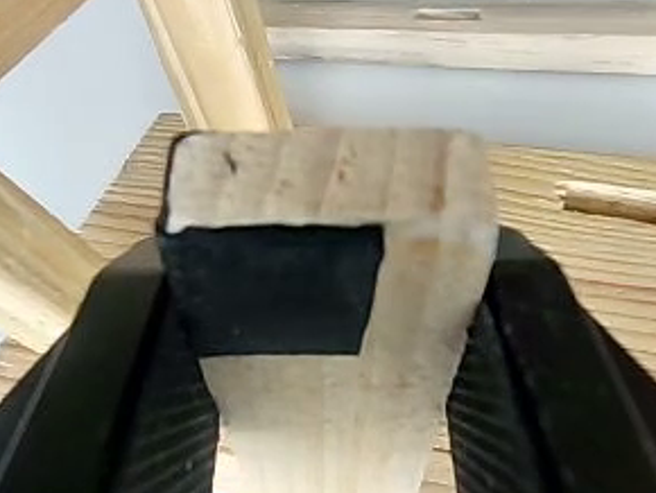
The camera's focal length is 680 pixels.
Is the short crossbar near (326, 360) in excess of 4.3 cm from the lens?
yes
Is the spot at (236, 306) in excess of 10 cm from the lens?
no
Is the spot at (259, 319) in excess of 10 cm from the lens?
no
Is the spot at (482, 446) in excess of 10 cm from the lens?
no
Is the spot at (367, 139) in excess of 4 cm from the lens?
yes
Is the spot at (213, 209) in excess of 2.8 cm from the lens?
yes
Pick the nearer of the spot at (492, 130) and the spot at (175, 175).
the spot at (175, 175)
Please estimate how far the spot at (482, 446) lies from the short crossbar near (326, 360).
1.9 cm
